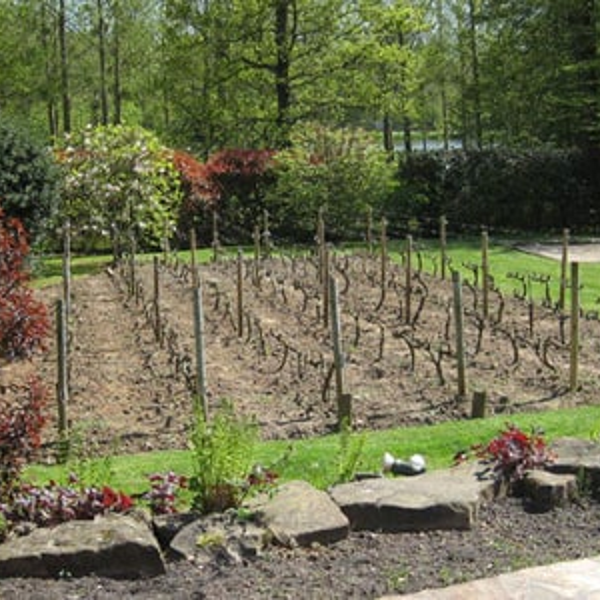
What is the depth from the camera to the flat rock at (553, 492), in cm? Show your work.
Edges: (522, 486), (578, 486)
Physical span across the view ≈ 26.7 cm
Apparent span = 578 - 522 = 56 px
Focal length ≈ 1080 px
Distance from the camera = focal length · physical span / apparent span = 1080 · 26.7 / 56 = 514.9 cm
